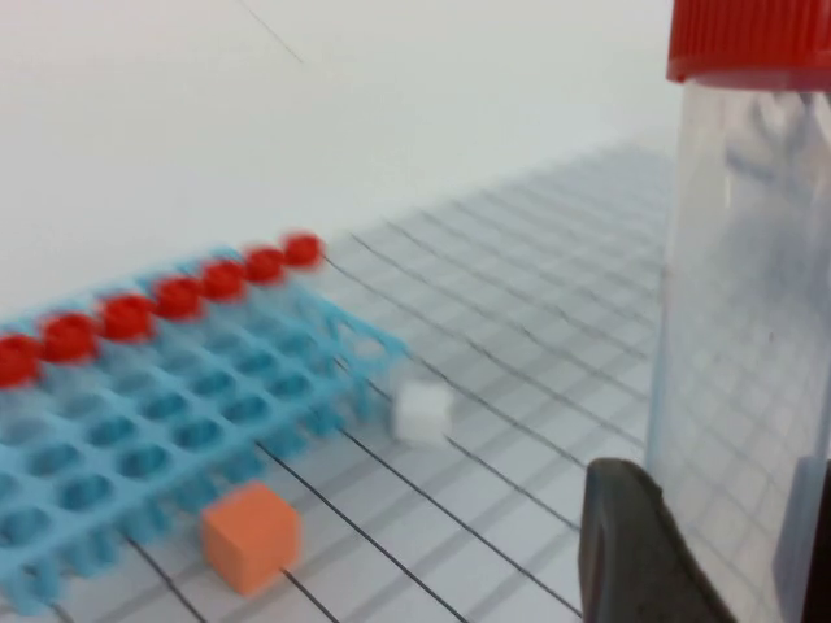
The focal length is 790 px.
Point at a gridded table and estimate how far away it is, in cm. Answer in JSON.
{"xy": [558, 326], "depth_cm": 68.5}
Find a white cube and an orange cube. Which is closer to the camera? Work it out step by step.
White cube: at (422, 410), depth ≈ 51.6 cm
Orange cube: at (249, 535), depth ≈ 39.6 cm
Compare the depths: 39.6 < 51.6
Closer to the camera: orange cube
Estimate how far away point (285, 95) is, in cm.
69.7
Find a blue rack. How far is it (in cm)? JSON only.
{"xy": [170, 415], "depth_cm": 46.9}
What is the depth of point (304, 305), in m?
0.562
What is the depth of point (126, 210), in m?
0.630
